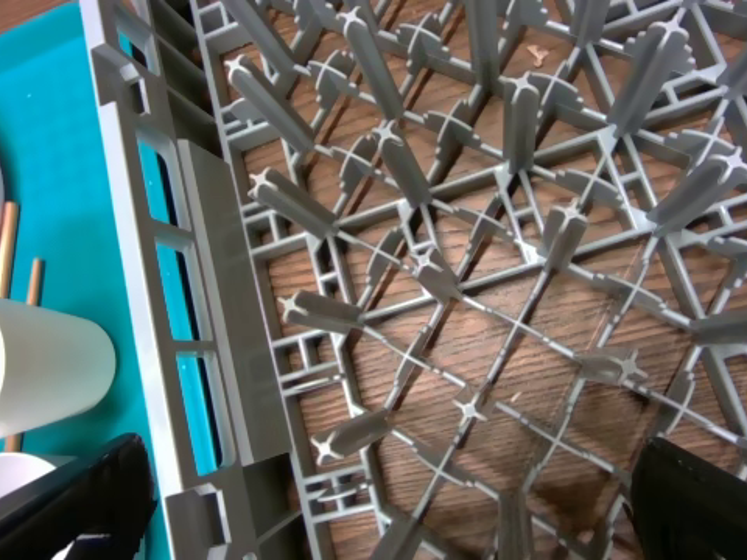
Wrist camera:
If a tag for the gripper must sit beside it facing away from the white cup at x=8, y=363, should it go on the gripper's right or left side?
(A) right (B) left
A
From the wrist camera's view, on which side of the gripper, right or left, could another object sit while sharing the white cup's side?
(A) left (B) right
A
